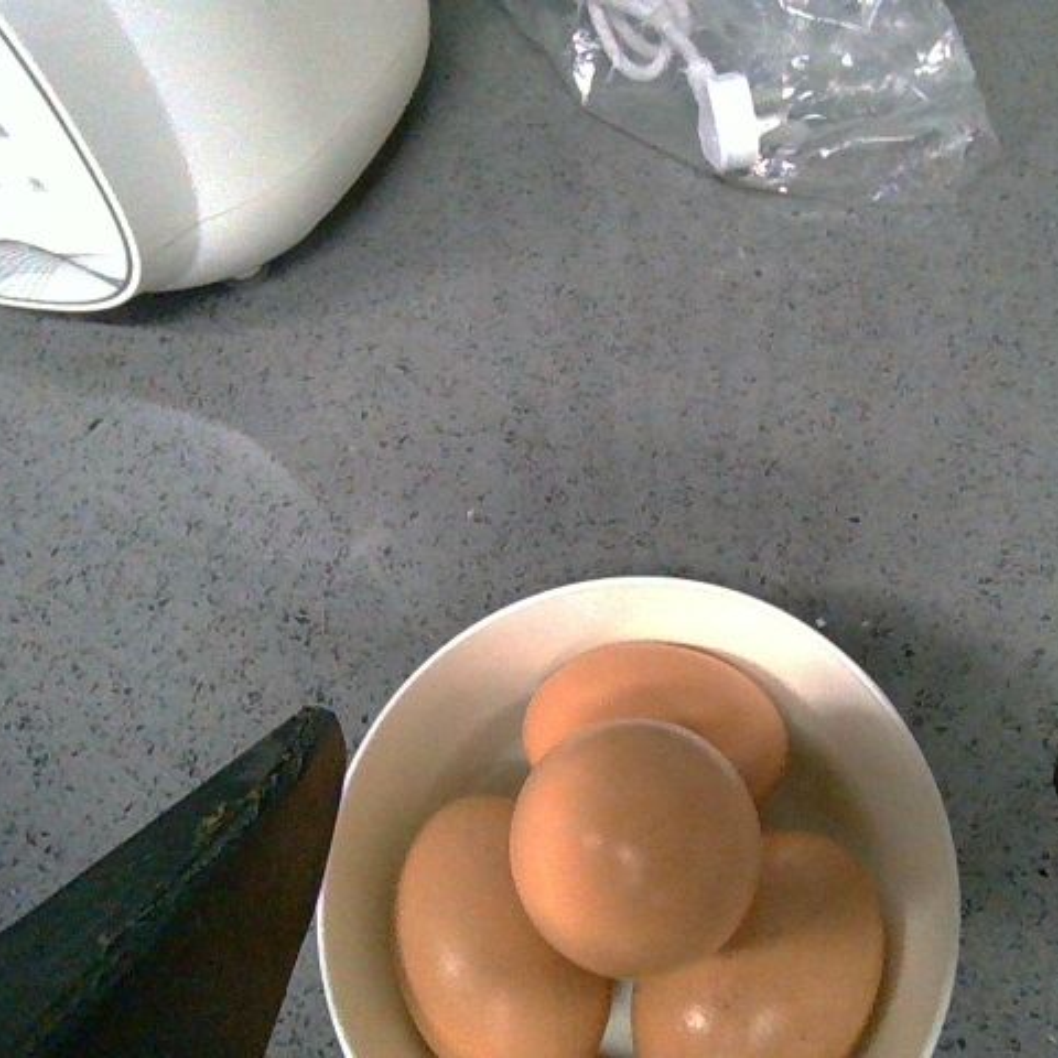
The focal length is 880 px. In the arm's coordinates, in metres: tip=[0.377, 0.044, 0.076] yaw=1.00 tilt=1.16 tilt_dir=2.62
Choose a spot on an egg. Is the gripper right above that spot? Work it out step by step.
Egg: at (638, 838)
Where the gripper would land: (695, 839)
Error right in the picture ≈ -0.009 m
Error up in the picture ≈ 0.000 m
Picture right, in the arm's axes = (cos(yaw), sin(yaw)) = (cos(1.00), sin(1.00)) = (0.540, 0.841)
Picture up, in the arm's axes = (-sin(yaw), cos(yaw)) = (-0.841, 0.540)
Move = error right × picture right + error up × picture up = -0.009 × (0.540, 0.841) + 0.000 × (-0.841, 0.540) = (-0.005, -0.008) m
Goal = tip + move = (0.377, 0.044) + (-0.005, -0.008) = (0.372, 0.036) m
Distance to move = √((-0.005)² + (-0.008)²) = 0.009 m
Lined up (within 0.02 m)? 0.009 < 0.02, so yes
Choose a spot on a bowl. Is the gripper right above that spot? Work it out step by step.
Bowl: at (446, 739)
Where the gripper would land: (695, 839)
Error right in the picture ≈ -0.053 m
Error up in the picture ≈ 0.035 m
Picture right, in the arm's axes = (cos(yaw), sin(yaw)) = (cos(1.00), sin(1.00)) = (0.540, 0.841)
Picture up, in the arm's axes = (-sin(yaw), cos(yaw)) = (-0.841, 0.540)
Move = error right × picture right + error up × picture up = -0.053 × (0.540, 0.841) + 0.035 × (-0.841, 0.540) = (-0.058, -0.026) m
Goal = tip + move = (0.377, 0.044) + (-0.058, -0.026) = (0.319, 0.018) m
Distance to move = √((-0.058)² + (-0.026)²) = 0.064 m
Lined up (within 0.02 m)? 0.064 ≥ 0.02, so no
